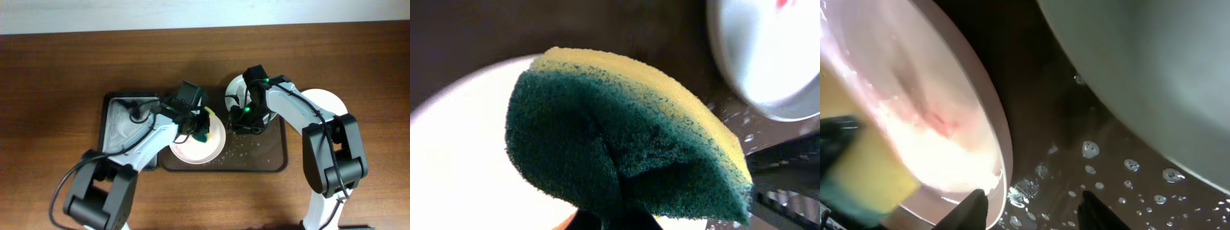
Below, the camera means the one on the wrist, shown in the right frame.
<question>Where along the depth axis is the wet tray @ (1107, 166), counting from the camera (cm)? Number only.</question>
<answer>10.9</answer>
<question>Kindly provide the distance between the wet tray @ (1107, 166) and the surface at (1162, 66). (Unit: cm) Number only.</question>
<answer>5.2</answer>
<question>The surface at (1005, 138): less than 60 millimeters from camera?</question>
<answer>No.</answer>
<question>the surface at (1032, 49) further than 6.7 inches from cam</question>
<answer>No.</answer>
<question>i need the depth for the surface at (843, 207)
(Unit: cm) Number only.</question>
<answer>12.3</answer>
